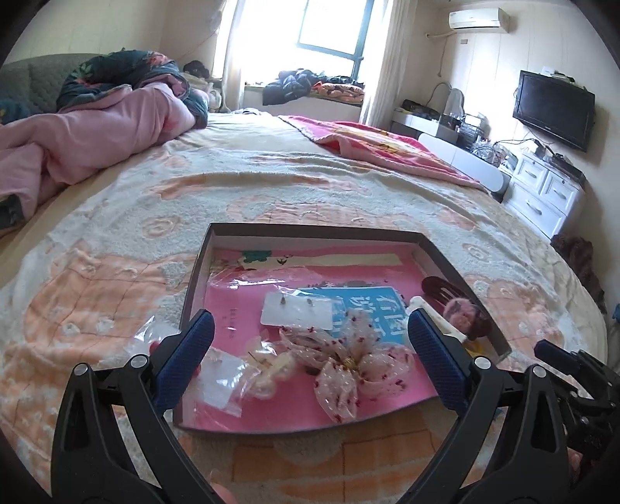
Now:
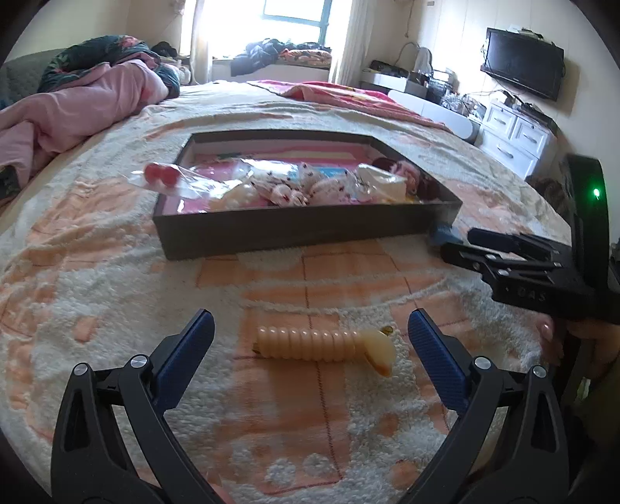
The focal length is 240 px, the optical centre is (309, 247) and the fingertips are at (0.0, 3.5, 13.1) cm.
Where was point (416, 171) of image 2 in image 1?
[473, 313]
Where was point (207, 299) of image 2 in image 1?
[245, 492]
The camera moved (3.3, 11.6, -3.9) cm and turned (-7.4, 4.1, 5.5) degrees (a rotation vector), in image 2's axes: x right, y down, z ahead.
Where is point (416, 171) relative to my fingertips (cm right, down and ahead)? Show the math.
Same point in image 1: (473, 313)
Lens distortion: too large to triangulate
Estimated depth ≈ 25.7 cm
Right of the camera ≈ 12.9 cm
Down from the camera ≈ -9.1 cm
Offset = (right, down, depth) - fingertips = (12.9, -9.1, 25.7) - (0.0, 3.5, 13.1) = (12.9, -12.6, 12.6) cm
Is that point where the fingertips would close? no
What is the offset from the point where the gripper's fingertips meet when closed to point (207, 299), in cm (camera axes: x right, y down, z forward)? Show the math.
Same point in image 1: (245, 492)
Lens distortion: too large to triangulate
Estimated depth ≈ 14.1 cm
Right of the camera ≈ -6.5 cm
Down from the camera ≈ 3.4 cm
Offset = (right, down, depth) - fingertips = (-6.5, 3.4, 14.1) - (0.0, 3.5, 13.1) = (-6.5, -0.1, 1.0) cm
Is that point where the fingertips would close? no
